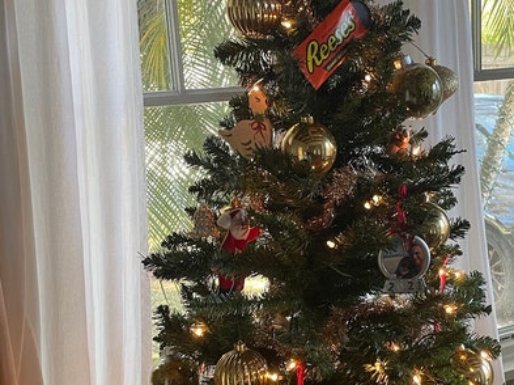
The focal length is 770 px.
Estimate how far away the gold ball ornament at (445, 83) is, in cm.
106.8
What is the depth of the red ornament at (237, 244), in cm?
97.9
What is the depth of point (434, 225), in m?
0.997
